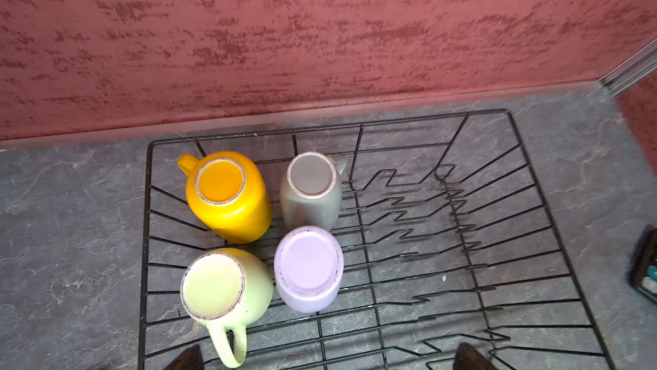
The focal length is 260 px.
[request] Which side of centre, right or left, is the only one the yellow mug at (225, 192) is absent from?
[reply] right
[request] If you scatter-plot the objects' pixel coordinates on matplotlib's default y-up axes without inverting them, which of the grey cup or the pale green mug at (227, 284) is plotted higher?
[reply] the pale green mug
